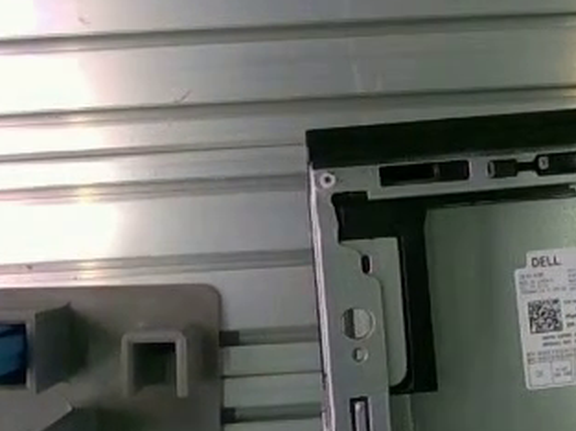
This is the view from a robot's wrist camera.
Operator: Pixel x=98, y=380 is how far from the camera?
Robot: About 37.7 centimeters.
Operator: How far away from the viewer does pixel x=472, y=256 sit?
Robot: Around 22.1 centimeters.
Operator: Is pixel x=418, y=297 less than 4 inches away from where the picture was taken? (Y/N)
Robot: N.
